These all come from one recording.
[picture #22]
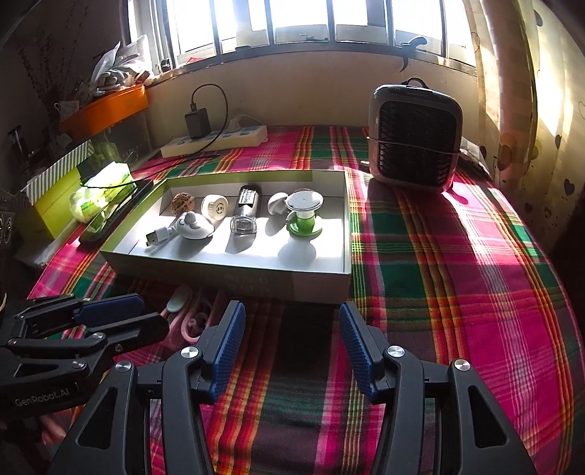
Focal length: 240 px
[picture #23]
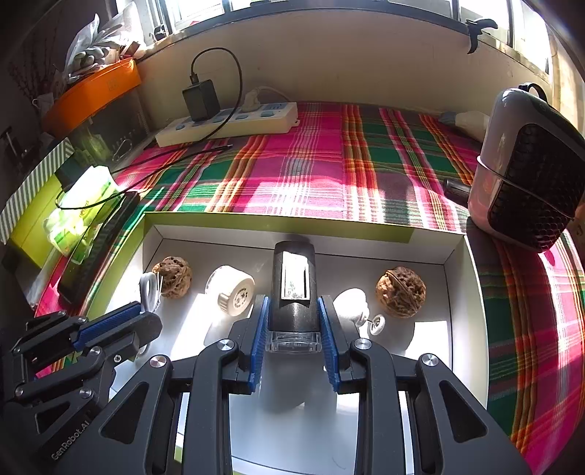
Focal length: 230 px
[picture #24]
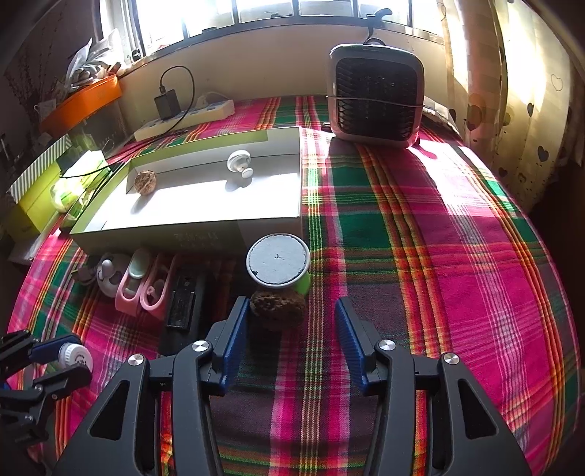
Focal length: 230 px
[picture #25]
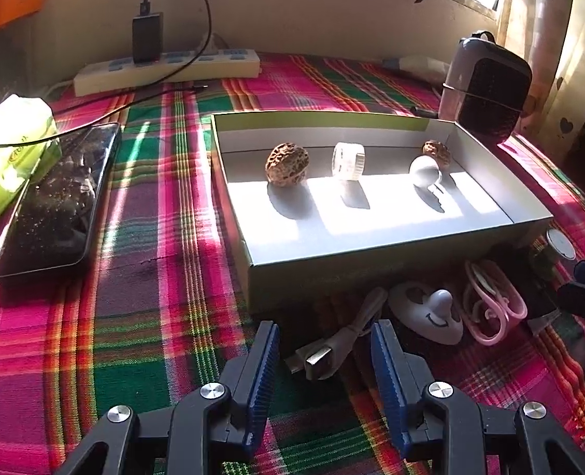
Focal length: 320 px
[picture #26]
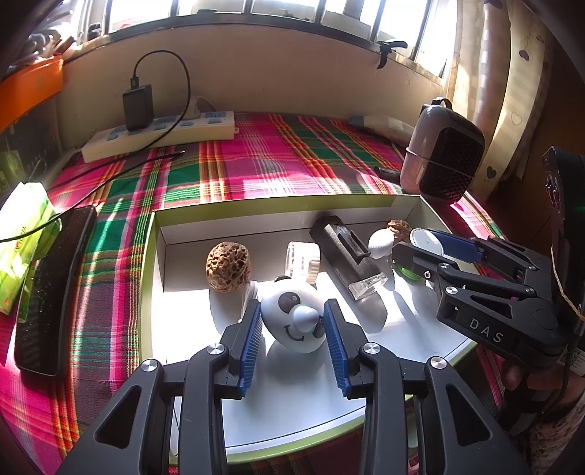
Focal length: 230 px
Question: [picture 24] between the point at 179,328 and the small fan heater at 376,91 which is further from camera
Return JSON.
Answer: {"value": "small fan heater at 376,91"}

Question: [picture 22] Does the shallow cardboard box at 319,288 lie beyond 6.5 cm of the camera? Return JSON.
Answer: {"value": true}

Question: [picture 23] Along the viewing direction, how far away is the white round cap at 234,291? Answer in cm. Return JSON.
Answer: {"value_cm": 12.0}

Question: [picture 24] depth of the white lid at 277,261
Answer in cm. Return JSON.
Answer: {"value_cm": 11.7}

